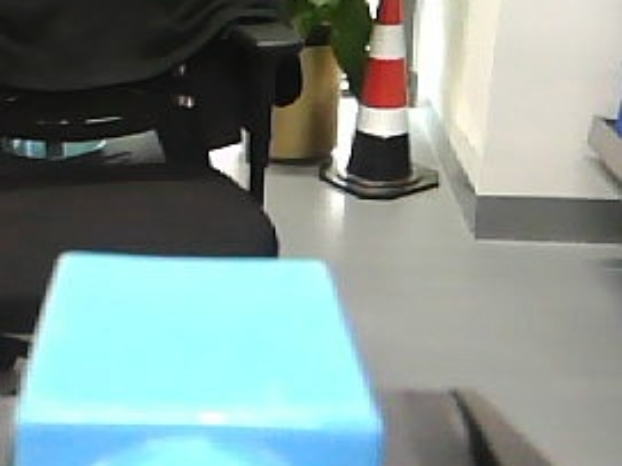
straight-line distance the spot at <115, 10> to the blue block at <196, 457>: 1.8 metres
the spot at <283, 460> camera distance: 0.1 metres
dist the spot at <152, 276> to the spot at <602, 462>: 1.9 metres
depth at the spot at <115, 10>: 1.8 metres
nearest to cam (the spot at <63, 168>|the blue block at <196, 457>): the blue block at <196, 457>
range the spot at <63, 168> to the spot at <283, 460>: 1.8 metres
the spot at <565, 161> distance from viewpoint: 2.6 metres
